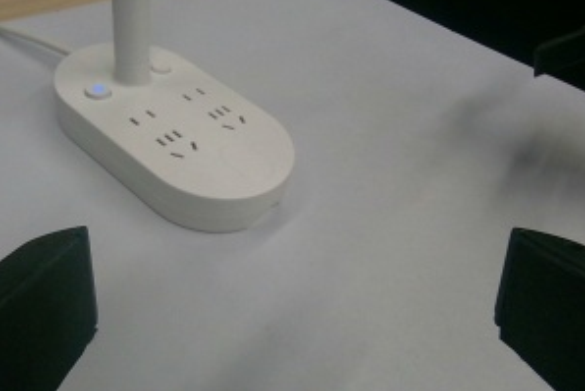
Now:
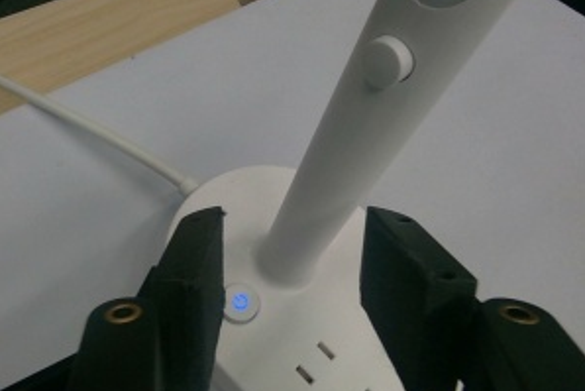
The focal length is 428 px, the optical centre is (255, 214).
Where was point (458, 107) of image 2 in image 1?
[291, 43]
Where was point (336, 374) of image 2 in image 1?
[154, 123]
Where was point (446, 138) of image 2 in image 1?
[279, 57]
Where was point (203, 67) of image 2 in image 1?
[106, 17]
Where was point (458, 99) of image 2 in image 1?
[292, 40]
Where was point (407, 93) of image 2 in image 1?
out of view
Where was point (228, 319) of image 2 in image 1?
[89, 95]
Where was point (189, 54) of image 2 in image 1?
[97, 10]
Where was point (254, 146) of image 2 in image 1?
hidden
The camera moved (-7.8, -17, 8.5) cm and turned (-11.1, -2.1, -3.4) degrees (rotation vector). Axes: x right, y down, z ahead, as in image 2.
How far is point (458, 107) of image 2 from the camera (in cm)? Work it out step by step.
In image 1: (291, 43)
Lens distortion: small
Corrected for the turn = (291, 43) rotated by (11.1, 2.1, 3.4) degrees = (325, -60)
Parallax in y = -60 - 107 = -167 px
Pixels from centre = -60 - 214 = -274 px
Depth = (focal length · move down - pixels from centre · move ahead) / parallax = (428 · (-17) - (-274) · 8.5) / (-167) = (-7276 - (-2329)) / (-167) = -4947 / (-167) = 29.6 cm
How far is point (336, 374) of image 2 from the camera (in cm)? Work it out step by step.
In image 1: (154, 123)
Lens distortion: small
Corrected for the turn = (154, 123) rotated by (11.1, 2.1, 3.4) degrees = (173, 27)
Parallax in y = 27 - 374 = -347 px
Pixels from centre = 27 - 214 = -187 px
Depth = (focal length · move down - pixels from centre · move ahead) / parallax = (428 · (-17) - (-187) · 8.5) / (-347) = (-7276 - (-1589.5)) / (-347) = -5686.5 / (-347) = 16.4 cm
